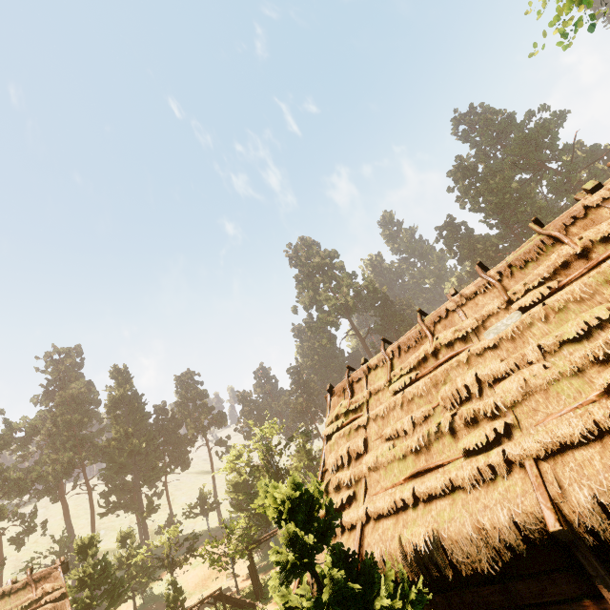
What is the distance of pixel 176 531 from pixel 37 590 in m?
16.8

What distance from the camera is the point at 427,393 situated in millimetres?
7941

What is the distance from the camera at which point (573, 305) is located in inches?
239

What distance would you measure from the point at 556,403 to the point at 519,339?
65.7 inches

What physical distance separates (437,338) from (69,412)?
202 feet

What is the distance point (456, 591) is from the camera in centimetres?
557

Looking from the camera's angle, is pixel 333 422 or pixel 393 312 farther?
pixel 393 312

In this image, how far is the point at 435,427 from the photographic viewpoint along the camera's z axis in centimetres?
689

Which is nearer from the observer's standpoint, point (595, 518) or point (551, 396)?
point (595, 518)

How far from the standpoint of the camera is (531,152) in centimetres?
5209

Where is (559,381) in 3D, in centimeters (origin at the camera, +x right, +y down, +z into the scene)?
(454, 137, 545)

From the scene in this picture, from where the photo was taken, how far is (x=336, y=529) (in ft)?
24.6

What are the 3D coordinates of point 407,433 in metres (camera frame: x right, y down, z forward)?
(2.62, 3.28, 7.79)

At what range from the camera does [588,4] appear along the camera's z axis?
204 inches

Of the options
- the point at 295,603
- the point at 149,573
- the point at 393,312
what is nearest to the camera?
the point at 295,603

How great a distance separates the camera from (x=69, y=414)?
52250mm

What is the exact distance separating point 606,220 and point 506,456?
5.69m

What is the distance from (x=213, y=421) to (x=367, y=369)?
190 ft

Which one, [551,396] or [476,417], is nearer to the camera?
[551,396]

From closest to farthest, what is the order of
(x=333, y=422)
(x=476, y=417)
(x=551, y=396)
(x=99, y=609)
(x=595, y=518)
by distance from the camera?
1. (x=595, y=518)
2. (x=551, y=396)
3. (x=476, y=417)
4. (x=333, y=422)
5. (x=99, y=609)

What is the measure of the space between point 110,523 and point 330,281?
7353 centimetres

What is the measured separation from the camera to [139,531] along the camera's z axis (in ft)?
160

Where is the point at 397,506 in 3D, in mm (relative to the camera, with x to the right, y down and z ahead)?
(1979, 4294, 6496)
